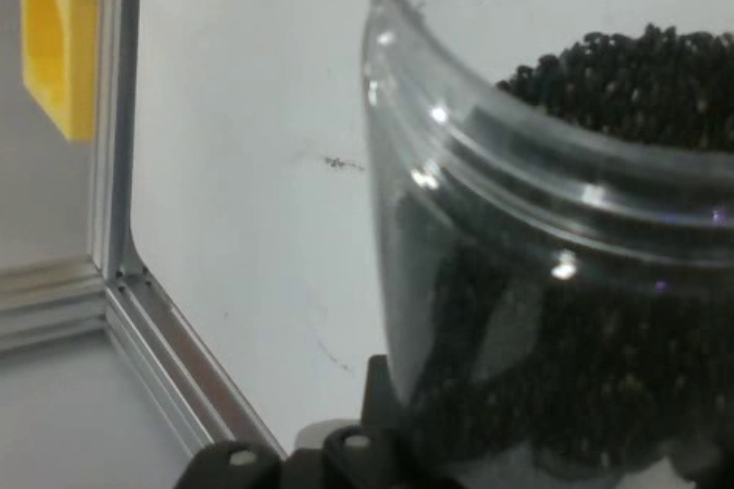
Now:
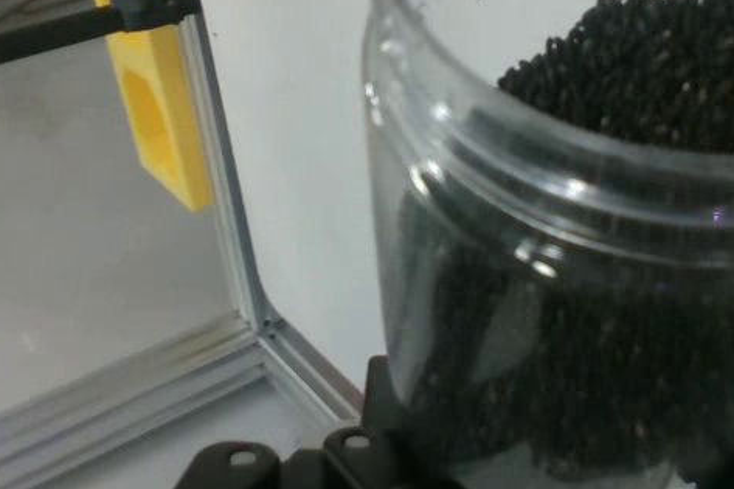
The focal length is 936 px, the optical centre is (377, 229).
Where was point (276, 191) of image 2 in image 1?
[174, 134]
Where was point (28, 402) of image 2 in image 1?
out of view
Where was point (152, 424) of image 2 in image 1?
out of view
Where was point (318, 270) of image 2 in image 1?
[199, 223]
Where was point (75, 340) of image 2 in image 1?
out of view
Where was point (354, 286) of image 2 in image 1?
[235, 244]
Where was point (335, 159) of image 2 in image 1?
[250, 111]
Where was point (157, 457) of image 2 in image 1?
out of view
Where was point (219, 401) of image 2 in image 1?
[48, 343]
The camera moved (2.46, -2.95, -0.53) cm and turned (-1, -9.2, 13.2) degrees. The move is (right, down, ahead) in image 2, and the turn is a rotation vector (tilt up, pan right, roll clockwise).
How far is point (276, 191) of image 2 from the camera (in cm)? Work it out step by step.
In image 1: (174, 134)
Lens distortion: small
With the camera's turn undone = (174, 134) rotated by (1, 9.2, -13.2) degrees = (308, 151)
Shift in y = 151 - 191 = -40 px
Pixels from centre = 151 - 229 = -78 px
Depth = (focal length * move down - pixels from centre * move ahead) / shift = (936 * (-2.95) - (-78) * (-0.53)) / (-40) = (-2761.2 - 41.34) / (-40) = -2802.54 / (-40) = 70.1 cm
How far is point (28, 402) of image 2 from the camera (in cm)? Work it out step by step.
In image 1: out of view, so can't triangulate
Estimated depth ≈ 91.4 cm
